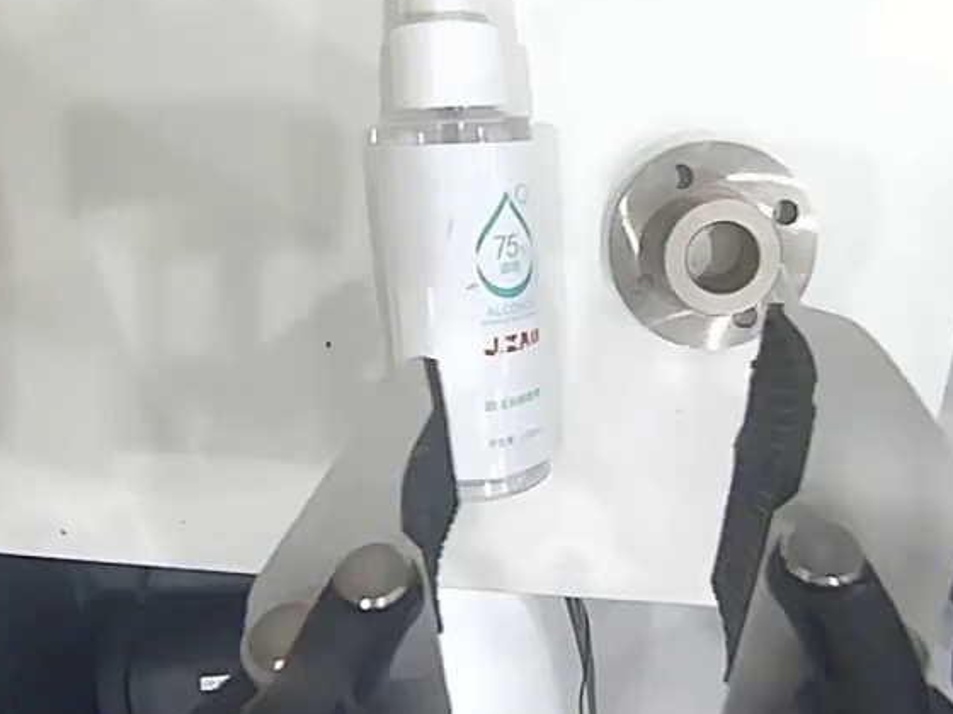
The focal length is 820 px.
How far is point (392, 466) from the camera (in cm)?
10.1
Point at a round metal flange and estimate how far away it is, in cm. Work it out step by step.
Position in the image: (713, 232)
Endpoints: (636, 316), (784, 168)
Span in the image = √((784 - 636)² + (316 - 168)²) = 209 px
Actual span ≈ 5.6 cm
Depth = focal length · actual span / span in the image = 820 · 5.6 / 209 = 22.0 cm
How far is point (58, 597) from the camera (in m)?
0.647
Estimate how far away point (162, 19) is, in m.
0.209
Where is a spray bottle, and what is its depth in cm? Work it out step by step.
Position in the image: (465, 213)
Endpoints: (371, 206), (553, 197)
Span in the image = √((553 - 371)² + (206 - 197)²) = 182 px
Actual span ≈ 4.4 cm
Depth = focal length · actual span / span in the image = 820 · 4.4 / 182 = 19.8 cm
